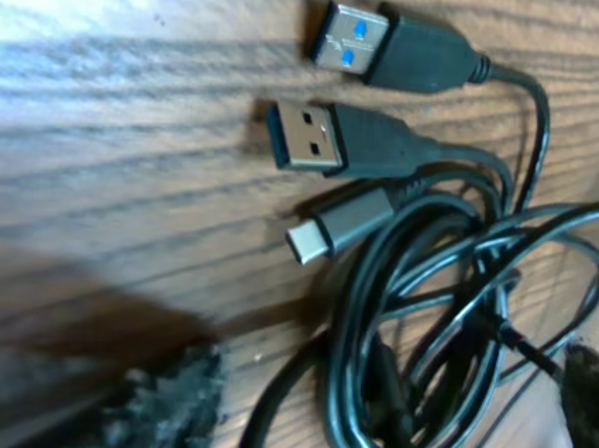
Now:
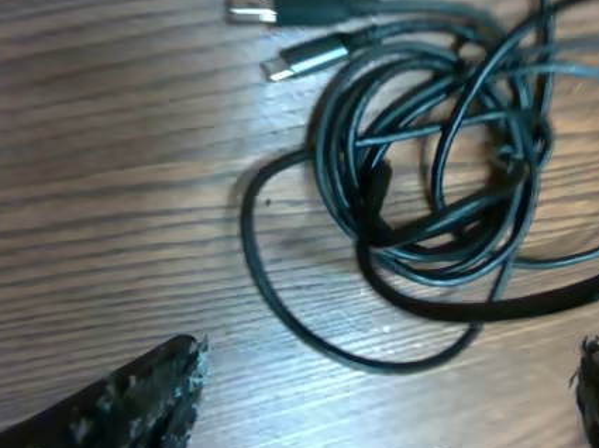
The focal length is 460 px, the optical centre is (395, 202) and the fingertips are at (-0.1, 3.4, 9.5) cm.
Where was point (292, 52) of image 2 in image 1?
[328, 211]
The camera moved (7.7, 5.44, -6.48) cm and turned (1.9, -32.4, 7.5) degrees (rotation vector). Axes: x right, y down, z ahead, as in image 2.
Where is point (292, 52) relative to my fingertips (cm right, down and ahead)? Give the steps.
Same point in image 1: (328, 211)
Lens distortion: small
With the camera's turn undone = (328, 211) rotated by (-1.9, 32.4, -7.5) degrees = (603, 219)
Parallax in x = 603 - 292 = 311 px
Pixels from centre = 603 - 395 = 208 px
Depth = (focal length × move right - pixels from centre × move ahead) / parallax = (460 × 7.7 - 208 × (-6.48)) / 311 = (3542 - (-1347.84)) / 311 = 4889.84 / 311 = 15.7 cm
Right of the camera = (x - centre x) × depth / focal length = (292 - 395) × 15.7 / 460 = -3.5 cm
Down from the camera = (y - centre y) × depth / focal length = (52 - 202) × 15.7 / 460 = -5.1 cm
Offset = (right, down, depth) - fingertips = (-3.5, -5.1, 15.7) - (-0.1, 3.4, 9.5) = (-3.4, -8.5, 6.2) cm
Between the fingers? no
